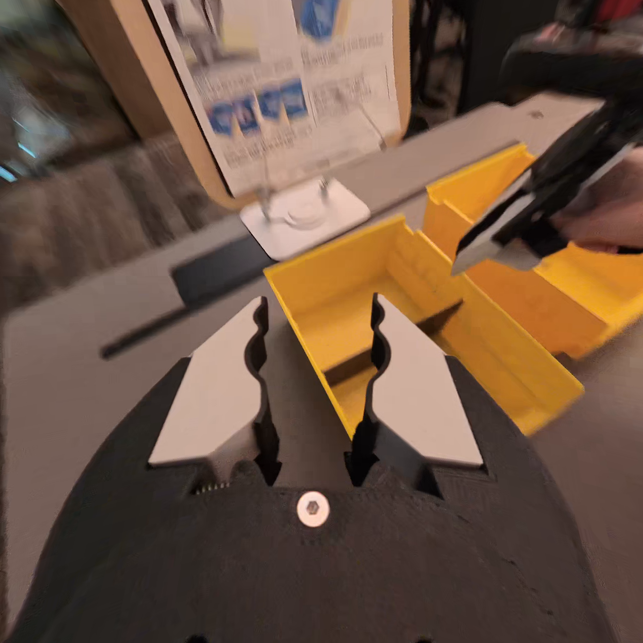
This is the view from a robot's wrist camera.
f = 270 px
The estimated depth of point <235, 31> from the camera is 28.1 centimetres.
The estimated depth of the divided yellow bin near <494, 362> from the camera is 32.6 centimetres.
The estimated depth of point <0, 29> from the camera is 321.0 centimetres.
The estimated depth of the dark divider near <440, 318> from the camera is 34.7 centimetres.
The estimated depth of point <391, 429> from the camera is 6.8 centimetres.
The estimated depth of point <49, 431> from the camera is 35.6 centimetres.
